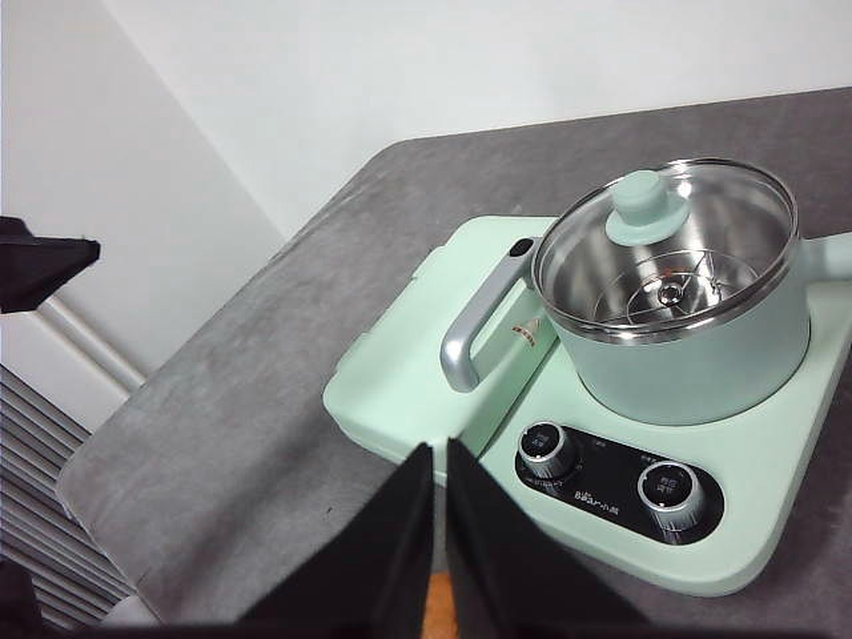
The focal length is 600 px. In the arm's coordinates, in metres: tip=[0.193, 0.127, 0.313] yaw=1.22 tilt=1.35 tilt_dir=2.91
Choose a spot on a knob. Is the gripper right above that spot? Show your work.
Knob: at (670, 489)
Where the gripper would land: below the image
Offset right in the image ≈ 0.032 m
Offset up in the image ≈ 0.136 m
Image right, in the arm's axes = (cos(yaw), sin(yaw)) = (cos(1.22), sin(1.22)) = (0.344, 0.939)
Image up, in the arm's axes = (-sin(yaw), cos(yaw)) = (-0.939, 0.344)
Move = offset right * image right + offset up * image up = 0.032 * (0.344, 0.939) + 0.136 * (-0.939, 0.344) = (-0.117, 0.077) m
Target = tip + move = (0.193, 0.127) + (-0.117, 0.077) = (0.076, 0.204) m
Distance to move = sqrt((-0.117)^2 + 0.077^2) = 0.140 m
Lined up (within 0.02 m)? 0.140 >= 0.02, so no
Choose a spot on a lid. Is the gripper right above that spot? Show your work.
Lid: at (675, 246)
Where the gripper would land: below the image
Offset right in the image ≈ 0.088 m
Offset up in the image ≈ 0.228 m
Image right, in the arm's axes = (cos(yaw), sin(yaw)) = (cos(1.22), sin(1.22)) = (0.344, 0.939)
Image up, in the arm's axes = (-sin(yaw), cos(yaw)) = (-0.939, 0.344)
Move = offset right * image right + offset up * image up = 0.088 * (0.344, 0.939) + 0.228 * (-0.939, 0.344) = (-0.184, 0.161) m
Target = tip + move = (0.193, 0.127) + (-0.184, 0.161) = (0.009, 0.288) m
Distance to move = sqrt((-0.184)^2 + 0.161^2) = 0.244 m
Lined up (within 0.02 m)? 0.244 >= 0.02, so no
